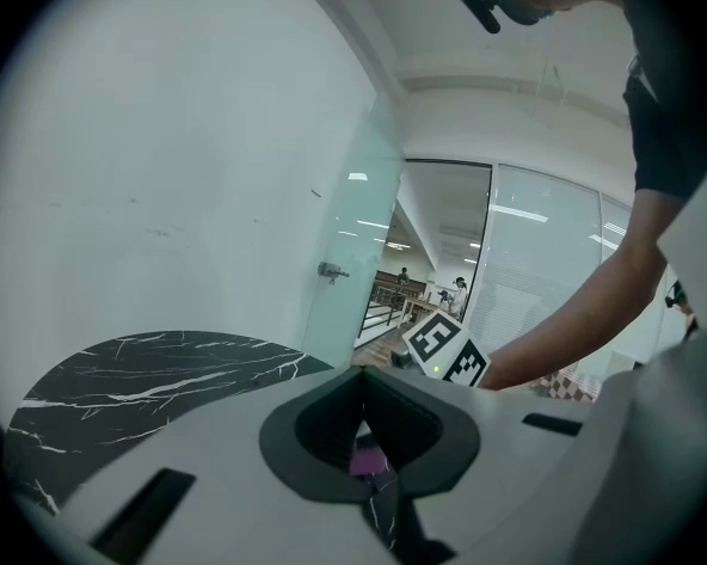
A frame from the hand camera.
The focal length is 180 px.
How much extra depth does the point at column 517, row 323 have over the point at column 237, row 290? Approximately 364 mm
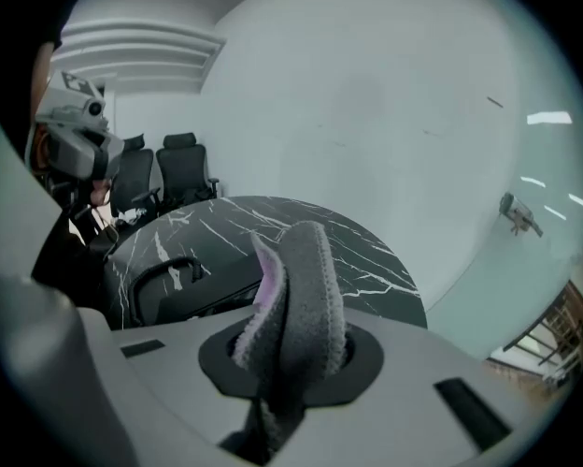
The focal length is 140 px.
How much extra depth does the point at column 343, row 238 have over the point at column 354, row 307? Approximately 199 mm
